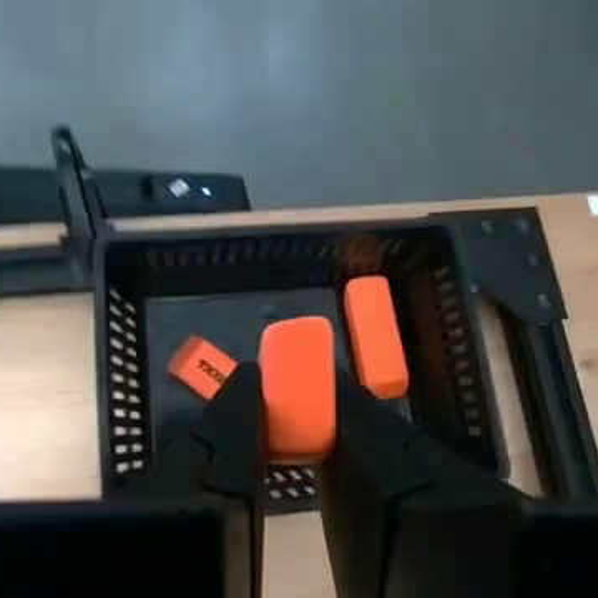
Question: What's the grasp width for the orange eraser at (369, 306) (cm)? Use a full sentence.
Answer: The breadth of the orange eraser at (369, 306) is about 2.3 cm.

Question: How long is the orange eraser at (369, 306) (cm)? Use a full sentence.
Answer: Taking its longest dimension, the orange eraser at (369, 306) measures about 5.8 cm.

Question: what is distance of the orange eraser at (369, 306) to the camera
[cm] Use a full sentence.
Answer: The estimated depth of the orange eraser at (369, 306) from the camera is 25.7 cm.

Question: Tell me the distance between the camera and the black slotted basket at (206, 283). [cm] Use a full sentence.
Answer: From the lens, the black slotted basket at (206, 283) is about 25.4 cm away.

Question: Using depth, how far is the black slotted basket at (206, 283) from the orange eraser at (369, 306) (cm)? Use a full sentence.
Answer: Taking depth into account, the black slotted basket at (206, 283) and the orange eraser at (369, 306) are 7.8 cm apart.

